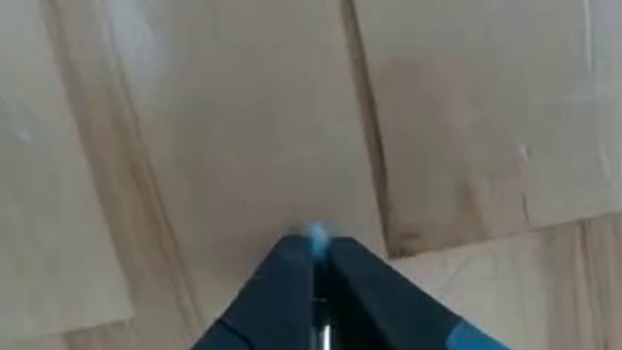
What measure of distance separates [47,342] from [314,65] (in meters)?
0.064

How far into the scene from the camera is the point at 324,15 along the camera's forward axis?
96mm

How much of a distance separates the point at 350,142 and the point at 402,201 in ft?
0.043

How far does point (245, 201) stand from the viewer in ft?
0.342

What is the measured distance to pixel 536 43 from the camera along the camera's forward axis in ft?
0.331

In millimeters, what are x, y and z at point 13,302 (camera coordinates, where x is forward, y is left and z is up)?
(106, 50, -21)

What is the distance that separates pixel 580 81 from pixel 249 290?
0.060 metres

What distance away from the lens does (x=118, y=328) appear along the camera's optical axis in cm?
11.0

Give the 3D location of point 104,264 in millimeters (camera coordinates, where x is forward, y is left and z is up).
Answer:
(106, 34, -14)

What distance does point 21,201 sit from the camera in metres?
0.101

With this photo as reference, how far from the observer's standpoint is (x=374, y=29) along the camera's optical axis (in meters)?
0.098

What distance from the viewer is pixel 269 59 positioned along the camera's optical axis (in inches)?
3.84

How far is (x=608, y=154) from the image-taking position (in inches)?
4.24

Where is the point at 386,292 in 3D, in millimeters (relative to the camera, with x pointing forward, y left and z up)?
(85, -9, -15)

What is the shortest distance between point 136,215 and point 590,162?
7.3cm

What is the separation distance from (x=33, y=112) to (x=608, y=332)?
0.103 m

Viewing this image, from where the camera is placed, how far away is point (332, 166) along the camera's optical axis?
10.4 centimetres
